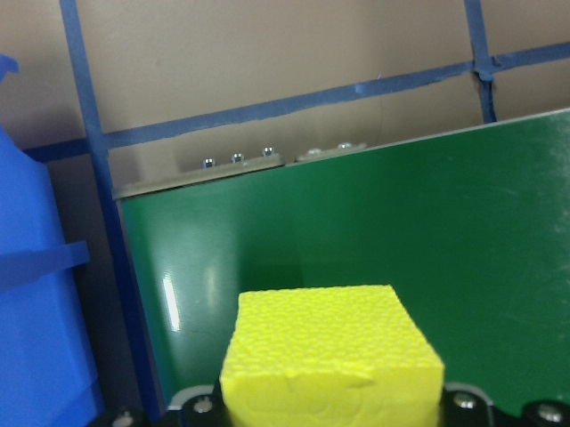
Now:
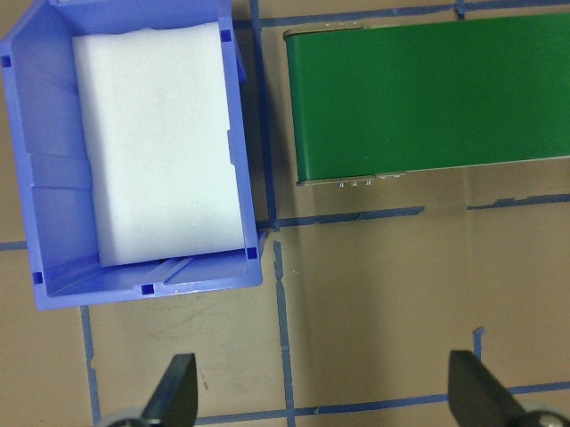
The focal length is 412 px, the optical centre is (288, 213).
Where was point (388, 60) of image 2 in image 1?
[348, 230]
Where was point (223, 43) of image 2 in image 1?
out of view
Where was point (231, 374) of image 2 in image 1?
out of view
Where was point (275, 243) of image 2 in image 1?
out of view
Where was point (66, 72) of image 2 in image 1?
out of view
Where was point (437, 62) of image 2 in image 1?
[460, 221]
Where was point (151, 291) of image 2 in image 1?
out of view
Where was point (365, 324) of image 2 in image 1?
out of view
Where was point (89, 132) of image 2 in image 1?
out of view
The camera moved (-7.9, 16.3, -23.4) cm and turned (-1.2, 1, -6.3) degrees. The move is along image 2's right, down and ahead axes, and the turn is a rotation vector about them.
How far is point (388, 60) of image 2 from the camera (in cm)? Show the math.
In image 1: (348, 230)
Lens distortion: small
With the camera's turn undone = (348, 230) rotated by (1.2, -1, 6.3) degrees = (339, 227)
Parallax in y = 227 - 60 = 167 px
Pixels from centre = 227 - 213 = 14 px
Depth = (focal length · move down - pixels from centre · move ahead) / parallax = (412 · 16.3 - 14 · (-23.4)) / 167 = (6715.6 - (-327.6)) / 167 = 7043.2 / 167 = 42.2 cm
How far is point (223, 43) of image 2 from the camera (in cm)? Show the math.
In image 1: out of view, so can't triangulate
Estimated depth ≈ 35.2 cm
